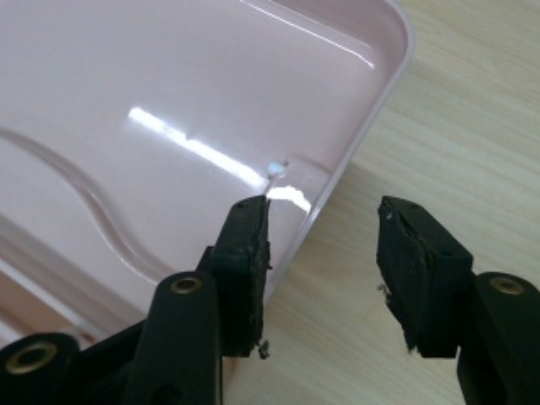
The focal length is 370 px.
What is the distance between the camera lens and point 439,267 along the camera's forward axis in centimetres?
7.0

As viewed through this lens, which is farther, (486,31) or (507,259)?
(486,31)

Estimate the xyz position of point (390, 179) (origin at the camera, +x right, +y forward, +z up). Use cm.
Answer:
(7.7, 23.0, 1.5)

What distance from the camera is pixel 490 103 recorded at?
22.9 centimetres

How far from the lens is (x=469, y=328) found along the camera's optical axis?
0.069 metres

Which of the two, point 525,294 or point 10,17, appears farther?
point 10,17

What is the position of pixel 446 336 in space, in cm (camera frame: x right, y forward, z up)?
(3.7, 7.4, -2.8)

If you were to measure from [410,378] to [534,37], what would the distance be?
234 millimetres

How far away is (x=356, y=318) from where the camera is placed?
21.8 centimetres

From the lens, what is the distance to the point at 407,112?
23.6cm

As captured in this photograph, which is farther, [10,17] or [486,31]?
[486,31]

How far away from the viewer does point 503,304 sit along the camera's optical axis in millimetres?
61

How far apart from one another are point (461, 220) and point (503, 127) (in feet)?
0.221

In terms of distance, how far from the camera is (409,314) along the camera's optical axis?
0.263 feet

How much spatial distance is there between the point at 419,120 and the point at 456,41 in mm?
63

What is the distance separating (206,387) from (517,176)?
239 mm

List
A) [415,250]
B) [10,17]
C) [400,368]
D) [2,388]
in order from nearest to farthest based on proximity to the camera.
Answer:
1. [2,388]
2. [415,250]
3. [10,17]
4. [400,368]

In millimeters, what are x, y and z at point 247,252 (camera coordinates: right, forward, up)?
(-4, 74, -10)

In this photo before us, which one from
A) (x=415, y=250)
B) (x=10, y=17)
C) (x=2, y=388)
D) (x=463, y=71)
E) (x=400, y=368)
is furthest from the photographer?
(x=463, y=71)

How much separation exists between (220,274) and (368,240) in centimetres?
16.7

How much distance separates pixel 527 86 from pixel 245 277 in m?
0.249

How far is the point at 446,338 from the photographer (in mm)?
74

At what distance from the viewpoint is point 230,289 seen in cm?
7.4
